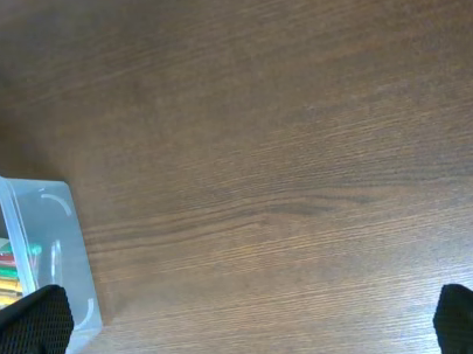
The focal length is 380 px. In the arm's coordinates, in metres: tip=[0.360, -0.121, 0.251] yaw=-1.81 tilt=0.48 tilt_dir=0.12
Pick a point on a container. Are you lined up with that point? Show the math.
Container: at (15, 209)
Spot straight below the gripper: (298, 208)
Gap right in the image ≈ -0.220 m
Gap up in the image ≈ 0.002 m
Image right, in the arm's axes = (cos(yaw), sin(yaw)) = (cos(-1.81), sin(-1.81)) = (-0.237, -0.972)
Image up, in the arm's axes = (-sin(yaw), cos(yaw)) = (0.972, -0.237)
Move = gap right · image right + gap up · image up = -0.220 · (-0.237, -0.972) + 0.002 · (0.972, -0.237) = (0.054, 0.213) m
New position = tip + move = (0.360, -0.121) + (0.054, 0.213) = (0.414, 0.092) m
Length of the move = √(0.054² + 0.213²) = 0.220 m
Lined up (within 0.02 m)? 0.220 ≥ 0.02, so no
